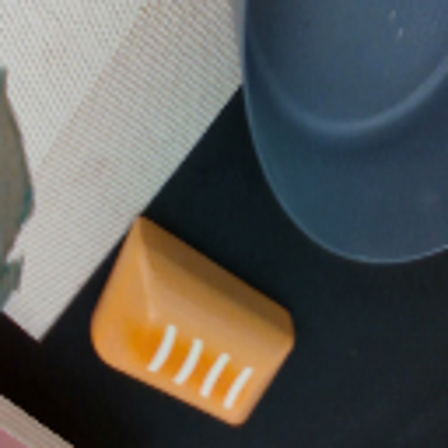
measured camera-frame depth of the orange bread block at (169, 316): 0.182 metres
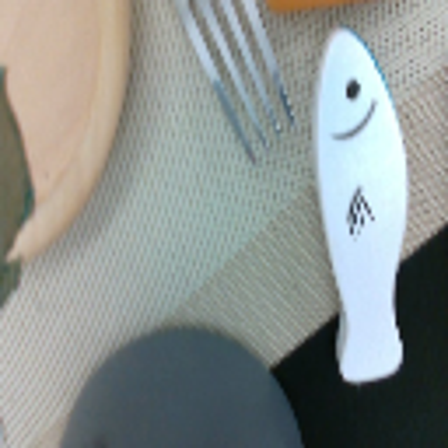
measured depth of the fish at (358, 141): 0.156 metres
